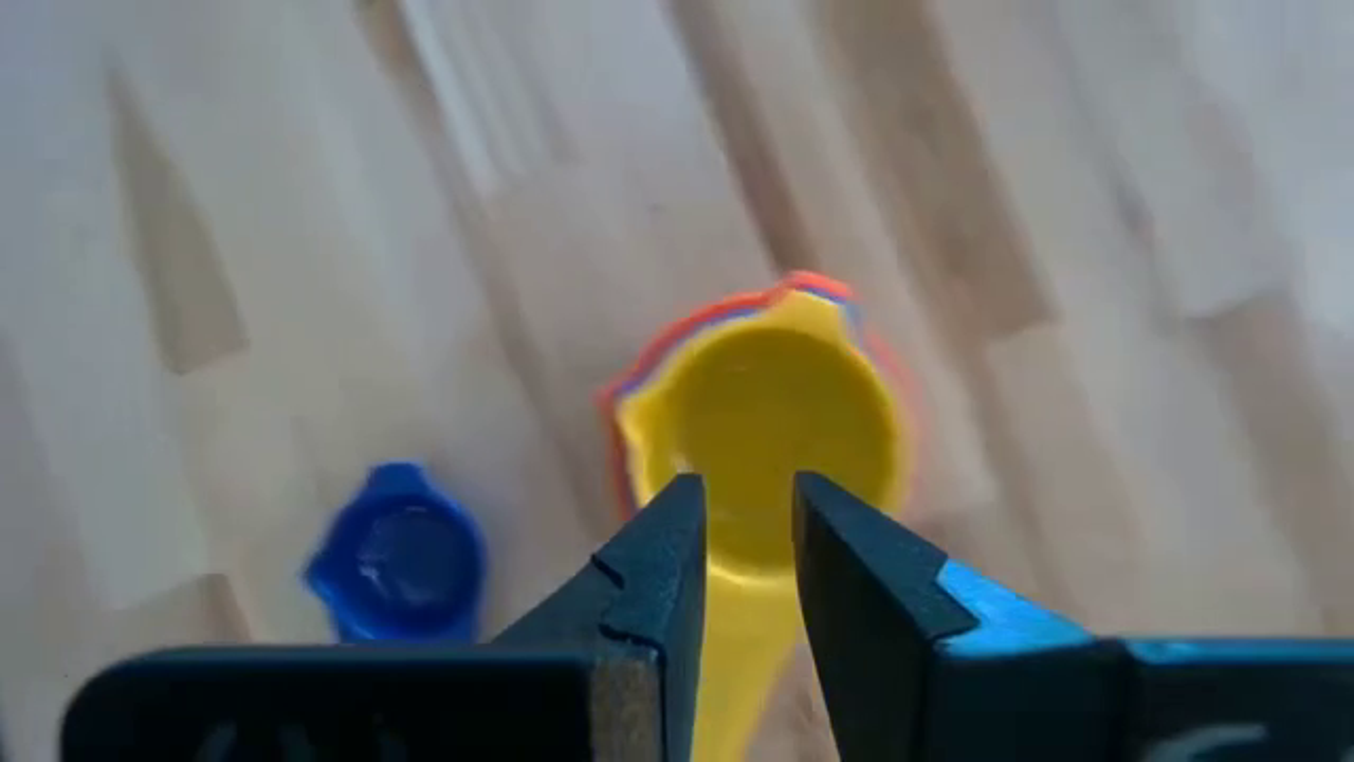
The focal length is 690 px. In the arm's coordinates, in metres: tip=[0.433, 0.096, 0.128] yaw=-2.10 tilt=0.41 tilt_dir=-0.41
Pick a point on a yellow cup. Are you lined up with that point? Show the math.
Yellow cup: pixel (766, 432)
Going straight down, the gripper lands at: (742, 463)
Gap right in the picture ≈ 0.007 m
Gap up in the picture ≈ 0.010 m
Picture right, in the arm's axes = (cos(yaw), sin(yaw)) = (cos(-2.10), sin(-2.10)) = (-0.505, -0.863)
Picture up, in the arm's axes = (-sin(yaw), cos(yaw)) = (0.863, -0.505)
Move = gap right × picture right + gap up × picture up = 0.007 × (-0.505, -0.863) + 0.010 × (0.863, -0.505) = (0.005, -0.011) m
Goal = tip + move = (0.433, 0.096) + (0.005, -0.011) = (0.438, 0.085) m
Length of the move = √(0.005² + (-0.011)²) = 0.012 m
Lined up (within 0.02 m)? 0.012 < 0.02, so yes
